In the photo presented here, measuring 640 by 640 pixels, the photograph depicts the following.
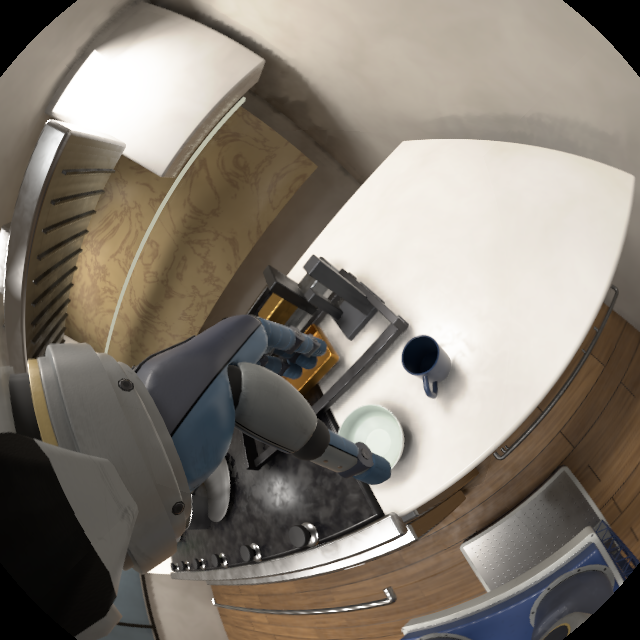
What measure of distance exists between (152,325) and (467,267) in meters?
2.515

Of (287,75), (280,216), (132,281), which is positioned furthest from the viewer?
(280,216)

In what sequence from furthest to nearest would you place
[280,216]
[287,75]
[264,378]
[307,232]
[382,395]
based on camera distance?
[307,232] → [280,216] → [287,75] → [382,395] → [264,378]

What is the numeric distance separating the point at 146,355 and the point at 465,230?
2.829 m

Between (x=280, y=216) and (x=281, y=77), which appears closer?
(x=281, y=77)

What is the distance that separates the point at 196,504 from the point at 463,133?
2.057 meters

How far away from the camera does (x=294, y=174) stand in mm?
1768

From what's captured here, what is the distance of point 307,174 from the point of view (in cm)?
180.2

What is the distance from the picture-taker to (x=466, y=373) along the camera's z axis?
0.395 metres

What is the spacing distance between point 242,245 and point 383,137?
141.8cm

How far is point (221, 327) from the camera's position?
0.095 metres

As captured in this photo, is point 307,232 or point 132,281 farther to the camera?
point 307,232

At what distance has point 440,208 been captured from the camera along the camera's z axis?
606 mm

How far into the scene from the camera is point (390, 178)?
86.8cm

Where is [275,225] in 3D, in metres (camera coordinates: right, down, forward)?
(-0.470, -0.998, 2.394)

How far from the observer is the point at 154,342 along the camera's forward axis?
2.093 meters

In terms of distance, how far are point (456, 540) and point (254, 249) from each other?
2.933 meters

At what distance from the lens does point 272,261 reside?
260.2cm

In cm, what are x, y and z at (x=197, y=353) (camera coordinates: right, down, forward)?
(-3.9, 1.1, 7.0)

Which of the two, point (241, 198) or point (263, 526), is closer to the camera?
point (263, 526)

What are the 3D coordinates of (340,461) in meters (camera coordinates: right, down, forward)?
(0.009, 0.060, 0.090)

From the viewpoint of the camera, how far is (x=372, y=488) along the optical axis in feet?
1.373

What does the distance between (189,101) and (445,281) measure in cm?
160.6
